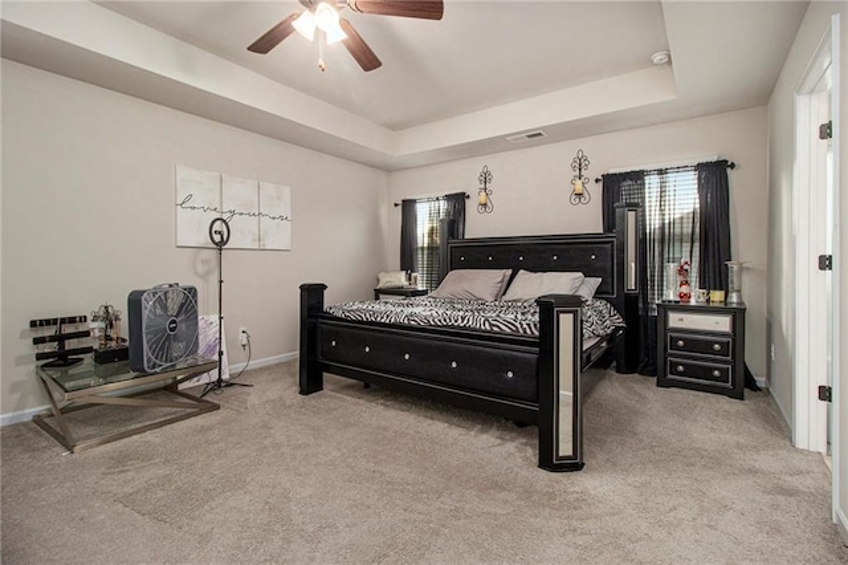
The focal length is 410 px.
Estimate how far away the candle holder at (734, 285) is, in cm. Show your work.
Endpoints: (734, 260), (734, 304)
Real size ≈ 38.7 cm
Apparent size = 304 − 260 = 44 px
Distance from the camera = focal length × real size ÷ apparent size = 410 × 38.7 ÷ 44 = 360.6 cm
